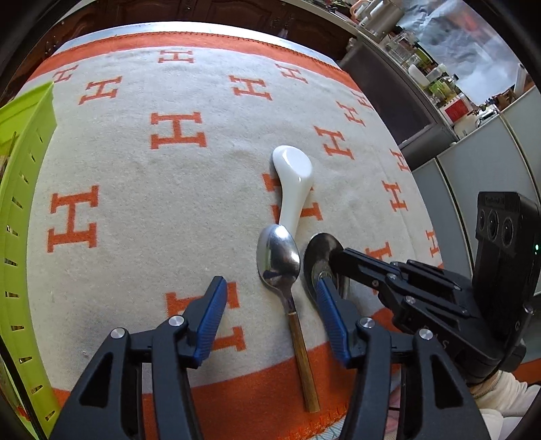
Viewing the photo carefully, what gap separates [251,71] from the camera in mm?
215

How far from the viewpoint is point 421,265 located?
0.146m

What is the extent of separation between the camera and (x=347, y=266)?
0.481ft

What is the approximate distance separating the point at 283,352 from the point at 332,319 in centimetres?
6.2

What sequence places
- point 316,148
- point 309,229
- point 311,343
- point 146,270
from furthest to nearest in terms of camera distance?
point 316,148, point 309,229, point 311,343, point 146,270

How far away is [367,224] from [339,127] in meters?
0.140

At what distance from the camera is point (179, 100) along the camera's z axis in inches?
6.18

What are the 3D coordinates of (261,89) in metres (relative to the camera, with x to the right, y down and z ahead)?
(-0.009, -0.166, 0.207)

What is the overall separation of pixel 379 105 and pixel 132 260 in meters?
0.924

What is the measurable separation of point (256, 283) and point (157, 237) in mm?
71

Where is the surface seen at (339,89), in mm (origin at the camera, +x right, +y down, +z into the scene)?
(128, -256, 303)

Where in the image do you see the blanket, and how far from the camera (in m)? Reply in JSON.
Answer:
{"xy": [135, 210], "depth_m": 0.116}

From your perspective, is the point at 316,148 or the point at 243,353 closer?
the point at 243,353

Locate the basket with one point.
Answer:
[20, 203]

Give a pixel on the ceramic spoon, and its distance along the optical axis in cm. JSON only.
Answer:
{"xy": [292, 183], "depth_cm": 15.3}

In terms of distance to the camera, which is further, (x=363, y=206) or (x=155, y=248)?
(x=363, y=206)

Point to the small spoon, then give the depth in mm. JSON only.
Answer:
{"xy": [279, 261], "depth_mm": 133}

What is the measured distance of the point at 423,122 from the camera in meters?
0.506

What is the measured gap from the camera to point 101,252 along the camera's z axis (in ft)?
0.324

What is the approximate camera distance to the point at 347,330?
71mm

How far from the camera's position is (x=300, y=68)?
0.901 feet
